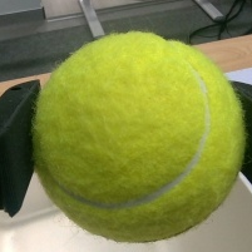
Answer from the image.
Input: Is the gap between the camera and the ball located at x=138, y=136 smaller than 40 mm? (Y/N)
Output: N
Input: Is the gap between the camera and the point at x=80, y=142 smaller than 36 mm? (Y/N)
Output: N
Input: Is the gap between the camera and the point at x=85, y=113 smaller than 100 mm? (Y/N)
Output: Y
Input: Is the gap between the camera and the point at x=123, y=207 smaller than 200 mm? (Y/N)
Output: Y
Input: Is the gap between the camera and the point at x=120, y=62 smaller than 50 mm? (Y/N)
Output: N
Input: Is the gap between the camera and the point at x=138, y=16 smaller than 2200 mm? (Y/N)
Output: Y
